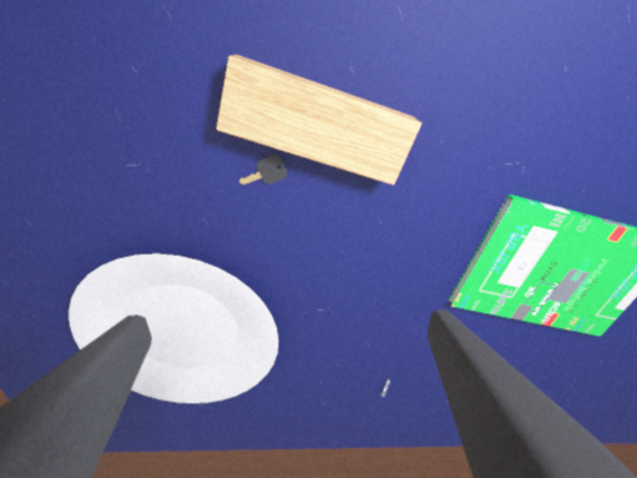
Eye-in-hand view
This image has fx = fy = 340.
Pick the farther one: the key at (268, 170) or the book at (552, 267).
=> The book.
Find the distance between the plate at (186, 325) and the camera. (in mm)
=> 431 mm.
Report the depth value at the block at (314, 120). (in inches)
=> 11.2 in.
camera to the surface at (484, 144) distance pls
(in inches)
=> 12.9 in.
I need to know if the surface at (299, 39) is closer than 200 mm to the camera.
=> No.
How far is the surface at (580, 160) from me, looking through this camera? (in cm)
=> 33.7 cm.
